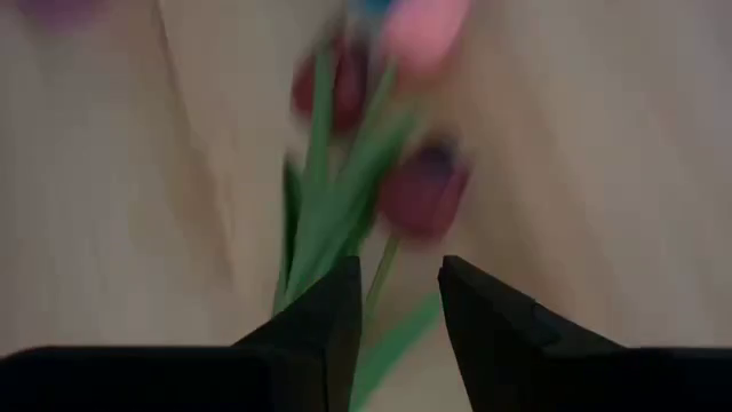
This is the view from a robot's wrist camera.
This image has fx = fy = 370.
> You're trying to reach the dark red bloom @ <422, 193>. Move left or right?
right
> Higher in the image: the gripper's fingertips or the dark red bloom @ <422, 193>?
the dark red bloom @ <422, 193>
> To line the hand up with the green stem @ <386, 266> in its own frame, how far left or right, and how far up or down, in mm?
left: 3 mm / down: 30 mm
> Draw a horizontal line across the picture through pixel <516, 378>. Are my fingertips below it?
no
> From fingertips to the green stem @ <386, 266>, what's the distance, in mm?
64 mm
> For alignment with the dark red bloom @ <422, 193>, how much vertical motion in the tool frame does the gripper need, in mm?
up: 9 mm
